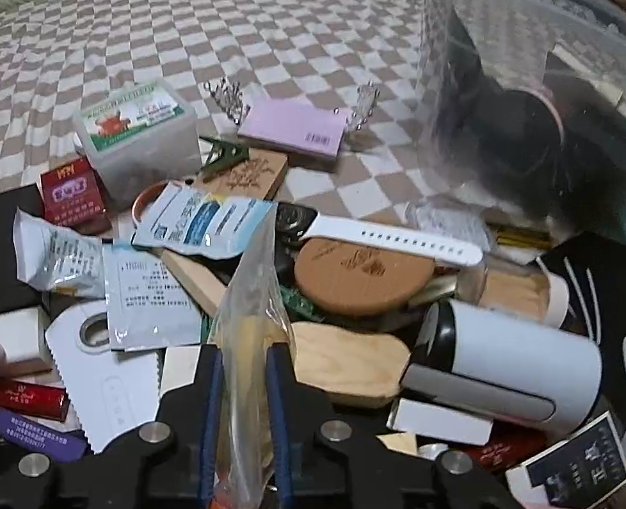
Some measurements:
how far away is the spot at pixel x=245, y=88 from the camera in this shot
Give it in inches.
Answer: 17.0in
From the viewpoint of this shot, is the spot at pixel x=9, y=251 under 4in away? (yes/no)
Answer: No
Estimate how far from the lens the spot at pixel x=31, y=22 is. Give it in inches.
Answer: 22.6in
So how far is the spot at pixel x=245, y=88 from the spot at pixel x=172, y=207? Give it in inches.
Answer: 8.5in
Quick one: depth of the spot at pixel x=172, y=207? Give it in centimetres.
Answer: 29.2cm
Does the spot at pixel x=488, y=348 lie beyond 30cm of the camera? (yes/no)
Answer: No
